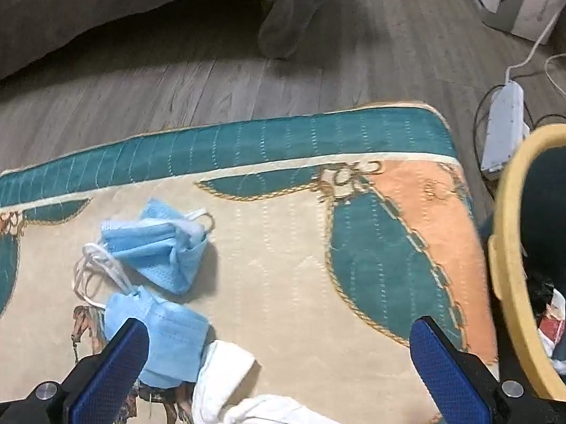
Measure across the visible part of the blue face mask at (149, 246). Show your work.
Physical size: about 5.1 cm
Edge pixels: (141, 274), (164, 203)
Apparent size = sqrt((164 - 141)^2 + (274 - 203)^2) = 75 px
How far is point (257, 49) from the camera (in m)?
0.638
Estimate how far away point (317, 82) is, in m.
0.580
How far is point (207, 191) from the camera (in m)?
0.236
